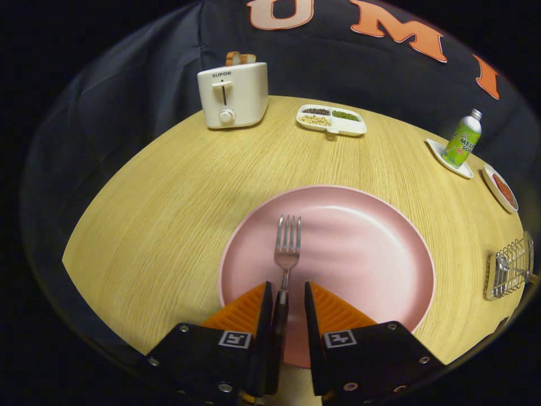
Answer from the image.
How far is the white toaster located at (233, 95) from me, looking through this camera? Approx. 28.9 centimeters
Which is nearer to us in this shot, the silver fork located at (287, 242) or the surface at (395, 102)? The silver fork located at (287, 242)
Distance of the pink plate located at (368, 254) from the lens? Approx. 16.3 centimeters
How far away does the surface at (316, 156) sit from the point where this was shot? Approx. 29.4 centimeters
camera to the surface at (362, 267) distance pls Approx. 15.6 centimeters
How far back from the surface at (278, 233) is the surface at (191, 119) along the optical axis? Approx. 26.2 centimeters
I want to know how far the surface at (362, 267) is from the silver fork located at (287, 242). Approx. 8.1 centimeters
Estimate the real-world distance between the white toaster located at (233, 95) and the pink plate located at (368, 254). Approx. 36.4 centimeters
